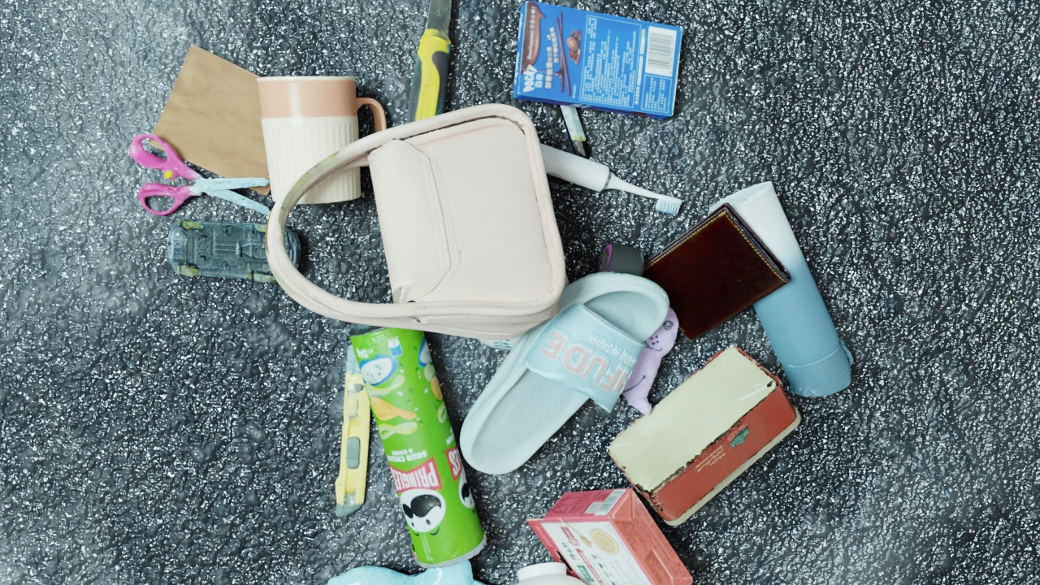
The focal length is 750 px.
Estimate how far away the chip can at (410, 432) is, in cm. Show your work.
Opposite edges: (383, 327), (454, 562)
Physical size across the view: about 23.3 cm
Size in the image = sqrt((454 - 383)^2 + (562 - 327)^2) = 245 px
Distance from the camera = focal length * physical size / size in the image = 750 * 23.3 / 245 = 71.3 cm
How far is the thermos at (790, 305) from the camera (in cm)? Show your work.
Opposite edges: (736, 191), (830, 393)
Physical size across the view: about 22.0 cm
Size in the image = sqrt((830 - 736)^2 + (393 - 191)^2) = 223 px
Distance from the camera = focal length * physical size / size in the image = 750 * 22.0 / 223 = 74.0 cm
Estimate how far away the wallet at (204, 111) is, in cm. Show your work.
Opposite edges: (155, 125), (269, 175)
Physical size across the view: about 11.5 cm
Size in the image = sqrt((269 - 155)^2 + (175 - 125)^2) = 124 px
Distance from the camera = focal length * physical size / size in the image = 750 * 11.5 / 124 = 69.6 cm
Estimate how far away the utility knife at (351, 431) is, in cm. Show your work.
Opposite edges: (353, 349), (339, 516)
Physical size across the view: about 16.5 cm
Size in the image = sqrt((353 - 339)^2 + (516 - 349)^2) = 168 px
Distance from the camera = focal length * physical size / size in the image = 750 * 16.5 / 168 = 73.7 cm
